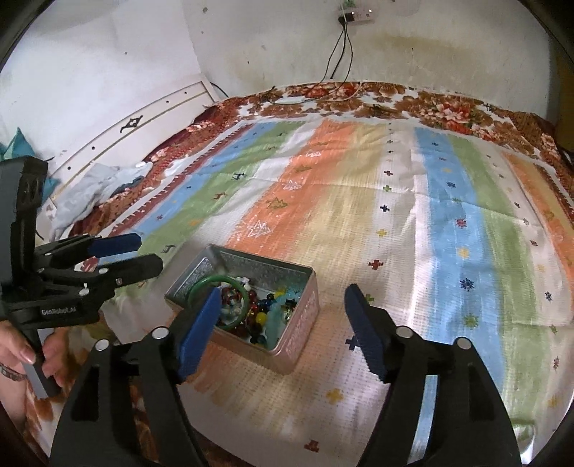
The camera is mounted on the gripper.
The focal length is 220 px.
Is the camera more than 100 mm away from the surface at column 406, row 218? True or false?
True.
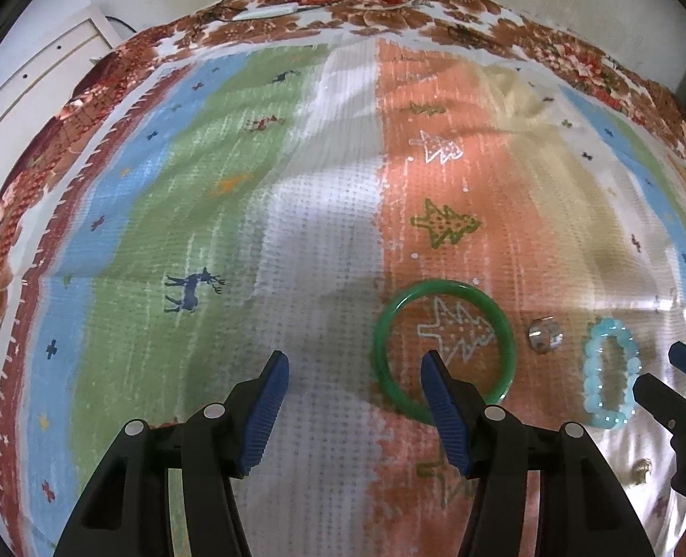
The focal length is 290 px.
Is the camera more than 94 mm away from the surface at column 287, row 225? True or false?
True.
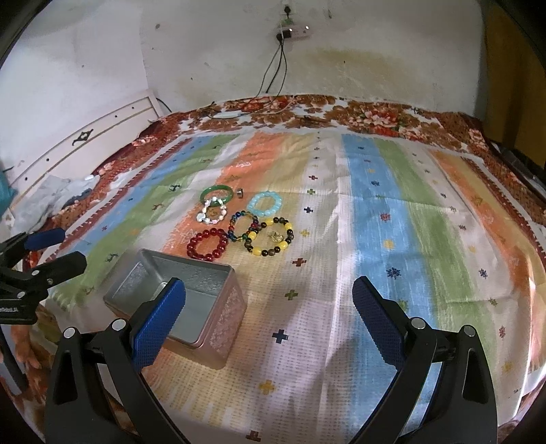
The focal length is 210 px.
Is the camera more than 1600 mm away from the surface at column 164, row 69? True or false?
False.
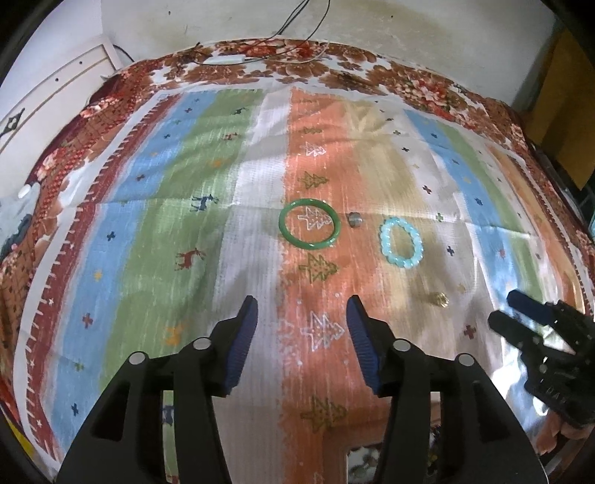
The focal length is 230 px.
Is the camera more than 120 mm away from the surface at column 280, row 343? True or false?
True.
